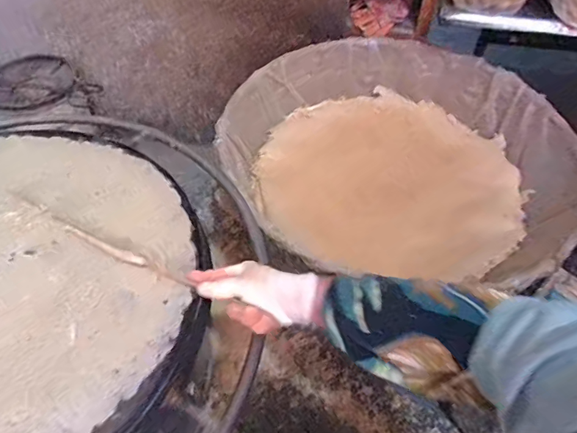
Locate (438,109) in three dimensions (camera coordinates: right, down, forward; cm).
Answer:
(41.0, -29.5, 123.0)

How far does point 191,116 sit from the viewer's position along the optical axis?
149.9 centimetres

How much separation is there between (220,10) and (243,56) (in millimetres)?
151

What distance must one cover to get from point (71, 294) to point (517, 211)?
35.66 inches

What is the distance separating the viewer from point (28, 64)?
1.269m

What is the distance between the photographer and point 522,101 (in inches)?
42.30

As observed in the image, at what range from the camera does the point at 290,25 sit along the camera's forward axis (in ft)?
4.106

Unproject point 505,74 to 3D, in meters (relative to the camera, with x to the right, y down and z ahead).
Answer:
(0.525, -0.345, 1.093)

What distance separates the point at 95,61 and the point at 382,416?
132.8 cm

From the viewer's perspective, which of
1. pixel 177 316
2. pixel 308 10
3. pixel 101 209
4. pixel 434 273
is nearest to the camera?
pixel 177 316

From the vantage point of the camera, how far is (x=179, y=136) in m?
1.550

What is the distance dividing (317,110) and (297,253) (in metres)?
0.563

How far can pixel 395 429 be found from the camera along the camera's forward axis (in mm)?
1019

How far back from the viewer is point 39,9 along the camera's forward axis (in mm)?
1268

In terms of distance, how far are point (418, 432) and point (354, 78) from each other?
92.1 centimetres

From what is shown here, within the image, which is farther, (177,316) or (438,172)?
(438,172)

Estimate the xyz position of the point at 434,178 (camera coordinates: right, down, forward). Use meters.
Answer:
(0.347, -0.091, 1.070)

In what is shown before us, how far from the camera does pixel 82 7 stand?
126.6 centimetres

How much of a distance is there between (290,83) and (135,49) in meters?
0.542

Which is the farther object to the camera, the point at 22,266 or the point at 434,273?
the point at 434,273

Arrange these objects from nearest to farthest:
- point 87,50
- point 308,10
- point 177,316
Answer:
1. point 177,316
2. point 308,10
3. point 87,50

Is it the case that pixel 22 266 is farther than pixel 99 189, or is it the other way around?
pixel 99 189

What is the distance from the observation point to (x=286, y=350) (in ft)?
3.766
